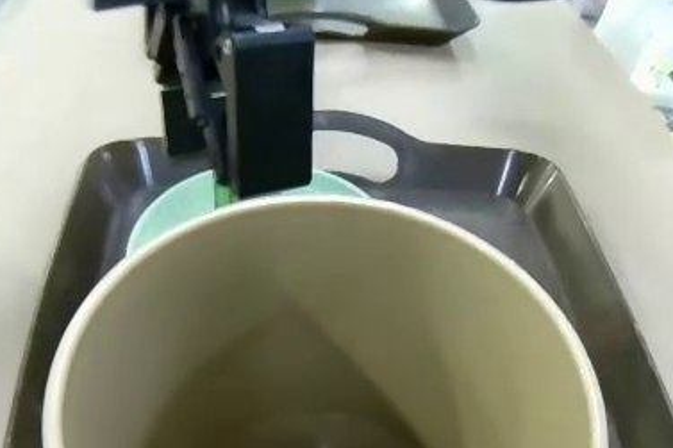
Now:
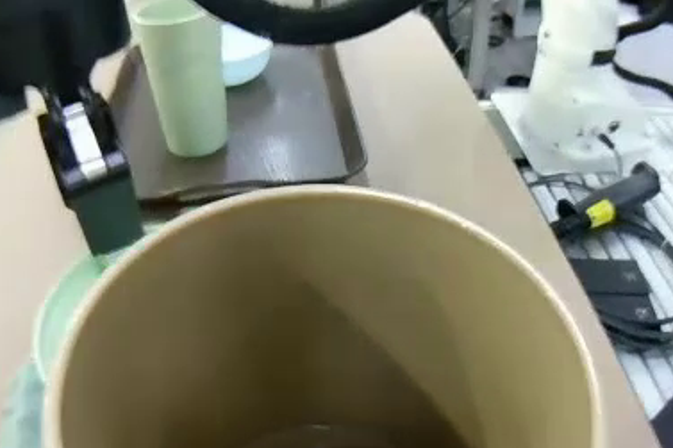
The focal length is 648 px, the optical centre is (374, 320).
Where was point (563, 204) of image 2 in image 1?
hidden
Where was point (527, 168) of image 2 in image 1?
hidden
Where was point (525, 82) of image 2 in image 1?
hidden
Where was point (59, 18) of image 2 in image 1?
moved
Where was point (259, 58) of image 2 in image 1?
out of view
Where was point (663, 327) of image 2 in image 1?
out of view
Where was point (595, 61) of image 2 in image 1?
out of view
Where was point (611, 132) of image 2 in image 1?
out of view
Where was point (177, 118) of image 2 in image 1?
out of view
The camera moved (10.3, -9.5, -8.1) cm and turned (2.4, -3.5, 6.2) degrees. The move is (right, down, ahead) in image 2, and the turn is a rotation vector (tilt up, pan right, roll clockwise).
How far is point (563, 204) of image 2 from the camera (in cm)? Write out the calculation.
Match in image 1: hidden, so can't triangulate
Depth by eye ~ 78.9 cm
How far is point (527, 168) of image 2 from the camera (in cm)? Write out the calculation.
Match in image 1: hidden, so can't triangulate
Depth by eye ~ 91.8 cm
